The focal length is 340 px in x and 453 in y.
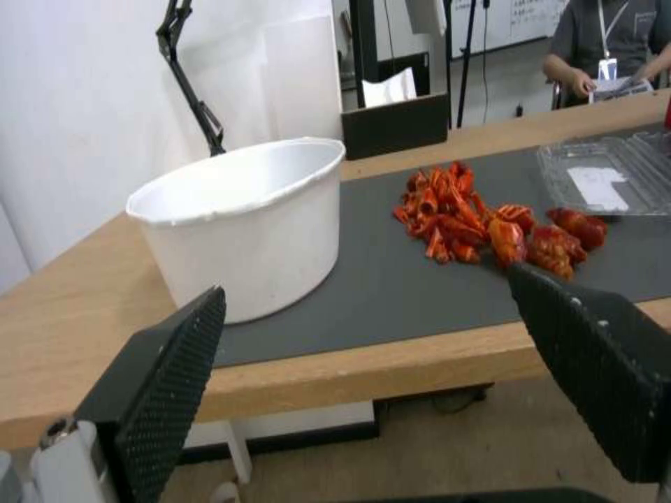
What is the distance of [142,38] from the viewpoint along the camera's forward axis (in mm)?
786

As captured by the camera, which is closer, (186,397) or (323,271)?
(186,397)

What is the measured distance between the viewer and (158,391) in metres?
0.077

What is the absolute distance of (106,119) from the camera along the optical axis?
84.5 centimetres

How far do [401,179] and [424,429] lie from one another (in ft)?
2.537

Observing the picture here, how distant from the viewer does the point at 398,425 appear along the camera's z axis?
1144 millimetres

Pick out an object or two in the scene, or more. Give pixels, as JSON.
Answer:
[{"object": "clear takeout box", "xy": [616, 183]}]

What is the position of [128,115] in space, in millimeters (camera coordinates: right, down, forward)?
(-517, -263, 841)

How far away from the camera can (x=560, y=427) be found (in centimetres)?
103.3

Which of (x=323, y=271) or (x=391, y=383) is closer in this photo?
(x=391, y=383)

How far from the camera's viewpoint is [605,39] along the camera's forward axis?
1.833 m

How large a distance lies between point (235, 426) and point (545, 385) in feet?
3.446

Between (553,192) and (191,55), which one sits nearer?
(553,192)

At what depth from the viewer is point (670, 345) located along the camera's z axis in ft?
0.225

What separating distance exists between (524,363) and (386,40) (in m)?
2.749

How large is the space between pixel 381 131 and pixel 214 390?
58.3 centimetres

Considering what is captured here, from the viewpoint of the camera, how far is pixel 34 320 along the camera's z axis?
40.5cm

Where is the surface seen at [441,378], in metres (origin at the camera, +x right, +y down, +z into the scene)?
(0.074, 0.064, 0.236)
